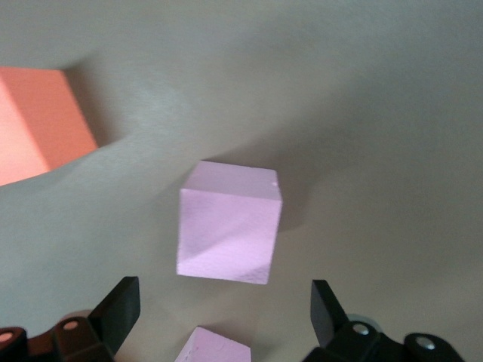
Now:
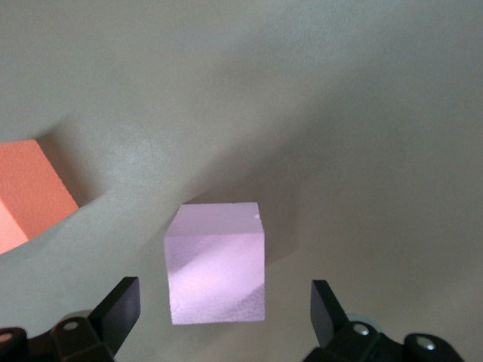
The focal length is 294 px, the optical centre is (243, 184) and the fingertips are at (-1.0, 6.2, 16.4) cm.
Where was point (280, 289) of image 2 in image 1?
[283, 259]
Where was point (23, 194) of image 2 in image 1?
[46, 125]
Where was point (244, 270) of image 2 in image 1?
[255, 233]
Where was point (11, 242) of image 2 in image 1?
[29, 171]
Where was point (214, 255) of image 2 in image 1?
[228, 214]
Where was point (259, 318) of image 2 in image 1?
[262, 282]
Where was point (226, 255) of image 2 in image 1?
[240, 216]
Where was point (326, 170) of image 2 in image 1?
[350, 149]
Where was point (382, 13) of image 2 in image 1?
out of view
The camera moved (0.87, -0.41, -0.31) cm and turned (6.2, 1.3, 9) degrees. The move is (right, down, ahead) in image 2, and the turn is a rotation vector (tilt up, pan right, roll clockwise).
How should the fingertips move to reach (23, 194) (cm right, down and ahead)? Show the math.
Same point in image 1: (46, 125)
Lens distortion: small
Corrected for the turn = (46, 125) rotated by (-6.2, -1.3, -9) degrees = (34, 189)
Disparity in x = 34 - 23 = 11 px
Pixels from centre = 34 - 243 = -209 px
Depth = (focal length * move right - pixels from centre * move ahead) / disparity = (294 * 0.87 - (-209) * (-0.31)) / 11 = (255.78 - 64.79) / 11 = 190.99 / 11 = 17.4 cm
Right of the camera ~ -13.2 cm
Down from the camera ~ 0.6 cm
Offset = (right, down, depth) - fingertips = (-13.2, 0.6, 17.4) - (-1.0, 6.2, 16.4) = (-12.2, -5.6, 1.0) cm
Between the fingers? no
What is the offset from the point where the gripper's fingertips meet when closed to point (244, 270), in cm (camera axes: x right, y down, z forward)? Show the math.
Same point in image 1: (255, 233)
Lens distortion: small
Corrected for the turn = (255, 233) rotated by (-6.2, -1.3, -9) degrees = (259, 264)
Disparity in x = 259 - 244 = 15 px
Pixels from centre = 259 - 243 = 16 px
Depth = (focal length * move right - pixels from centre * move ahead) / disparity = (294 * 0.87 - 16 * (-0.31)) / 15 = (255.78 - (-4.96)) / 15 = 260.74 / 15 = 17.4 cm
Right of the camera = (x - centre x) * depth / focal length = (244 - 243) * 17.4 / 294 = 0.1 cm
Down from the camera = (y - centre y) * depth / focal length = (270 - 184) * 17.4 / 294 = 5.1 cm
Offset = (right, down, depth) - fingertips = (0.1, 5.1, 17.4) - (-1.0, 6.2, 16.4) = (1.1, -1.1, 1.0) cm
Between the fingers? maybe
